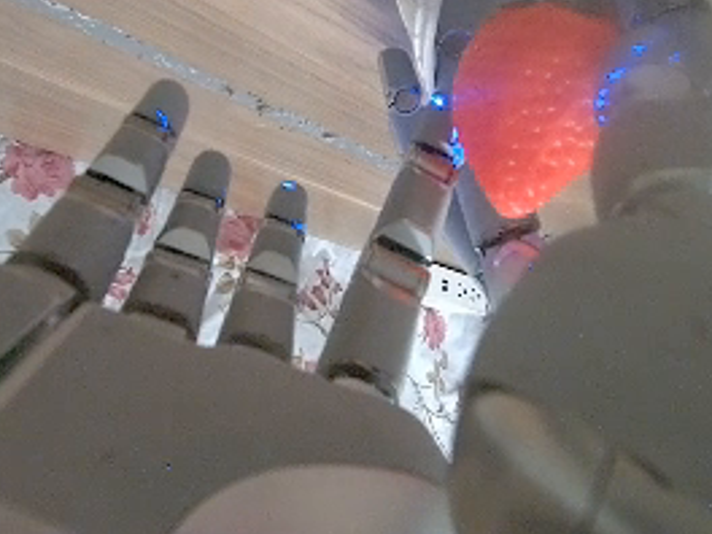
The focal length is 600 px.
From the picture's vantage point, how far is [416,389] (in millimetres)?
873

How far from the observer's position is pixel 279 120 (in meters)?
0.402

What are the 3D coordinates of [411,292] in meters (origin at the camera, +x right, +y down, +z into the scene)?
(0.011, 0.005, 0.132)

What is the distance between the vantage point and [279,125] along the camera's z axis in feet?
1.352

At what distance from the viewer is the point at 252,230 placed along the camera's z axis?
67.3cm

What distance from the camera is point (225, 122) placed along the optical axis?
1.373ft

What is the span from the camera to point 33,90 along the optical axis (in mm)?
399

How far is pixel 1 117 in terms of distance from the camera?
1.514 ft

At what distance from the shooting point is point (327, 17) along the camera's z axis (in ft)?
0.905

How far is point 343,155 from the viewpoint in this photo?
1.496 feet
